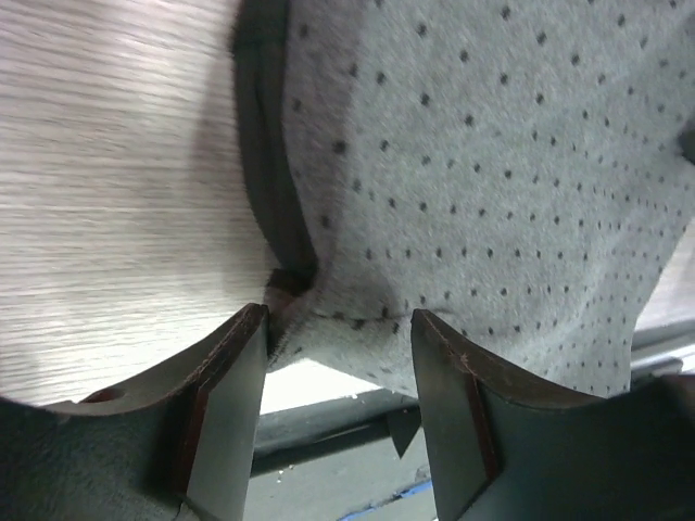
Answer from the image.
Prompt: Out of point (453, 409) and the skirt seen at (489, 163), which is closer in?
Response: Point (453, 409).

Prompt: I need to know if point (630, 23) is closer than 10 cm to the camera.
Response: No.

Prompt: Compare the depth of point (267, 423) and point (379, 418). Which is farther?
Response: Point (379, 418).

Prompt: For point (267, 490) and point (217, 191), how much farther from the camera is the first?
Response: 7.6 cm.

Prompt: From where this photo was taken, how far away is point (467, 350)?
Response: 10.0 cm.

